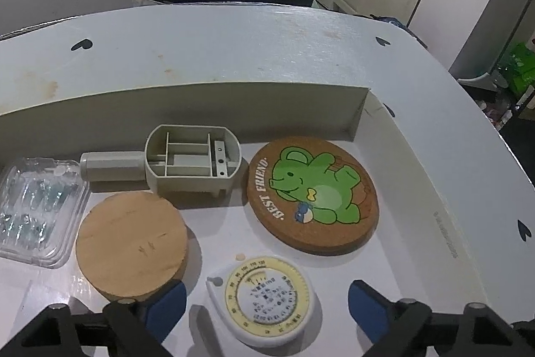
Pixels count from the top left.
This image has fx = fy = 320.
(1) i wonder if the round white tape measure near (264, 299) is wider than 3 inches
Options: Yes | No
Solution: No
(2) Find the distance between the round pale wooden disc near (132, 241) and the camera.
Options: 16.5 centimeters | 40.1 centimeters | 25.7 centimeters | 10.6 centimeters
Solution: 16.5 centimeters
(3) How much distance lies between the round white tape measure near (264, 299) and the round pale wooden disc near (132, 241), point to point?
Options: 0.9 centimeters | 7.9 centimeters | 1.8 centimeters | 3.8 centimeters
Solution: 7.9 centimeters
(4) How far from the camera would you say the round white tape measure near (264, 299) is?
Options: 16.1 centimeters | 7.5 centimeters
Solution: 16.1 centimeters
